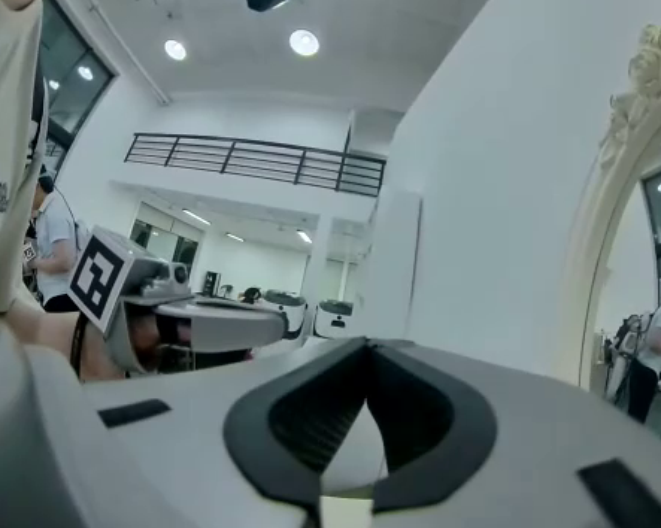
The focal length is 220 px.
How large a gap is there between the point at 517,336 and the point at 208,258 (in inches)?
270.79

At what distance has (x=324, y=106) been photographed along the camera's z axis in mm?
4136

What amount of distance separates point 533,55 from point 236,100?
19.235 feet

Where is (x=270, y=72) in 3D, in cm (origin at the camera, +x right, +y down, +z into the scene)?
(-144.3, -401.7, 379.6)

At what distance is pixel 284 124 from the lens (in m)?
4.11

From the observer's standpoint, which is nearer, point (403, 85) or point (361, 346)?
point (361, 346)

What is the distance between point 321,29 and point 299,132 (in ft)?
6.70

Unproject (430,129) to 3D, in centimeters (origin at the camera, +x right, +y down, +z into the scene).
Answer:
(62.8, -85.8, 118.3)

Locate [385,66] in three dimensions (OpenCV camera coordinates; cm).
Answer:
(96.6, -382.0, 327.4)

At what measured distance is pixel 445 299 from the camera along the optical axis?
0.75 meters

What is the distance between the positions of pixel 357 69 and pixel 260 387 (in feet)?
16.92

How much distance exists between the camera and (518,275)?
37.9 cm

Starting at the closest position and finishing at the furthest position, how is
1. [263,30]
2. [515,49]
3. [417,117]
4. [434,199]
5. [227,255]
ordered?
[515,49] < [434,199] < [417,117] < [263,30] < [227,255]

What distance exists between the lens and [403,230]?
119.8 centimetres

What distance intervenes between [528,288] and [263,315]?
18.16 inches

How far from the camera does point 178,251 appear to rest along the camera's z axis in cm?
652.3

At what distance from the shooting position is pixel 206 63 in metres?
3.70

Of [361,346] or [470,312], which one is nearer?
[361,346]

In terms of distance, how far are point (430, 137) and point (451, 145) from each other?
1.424ft

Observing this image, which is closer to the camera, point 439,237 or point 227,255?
point 439,237

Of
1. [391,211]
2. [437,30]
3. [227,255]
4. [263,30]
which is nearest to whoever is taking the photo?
[391,211]

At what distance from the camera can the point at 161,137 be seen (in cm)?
427.8

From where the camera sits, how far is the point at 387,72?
336.7cm
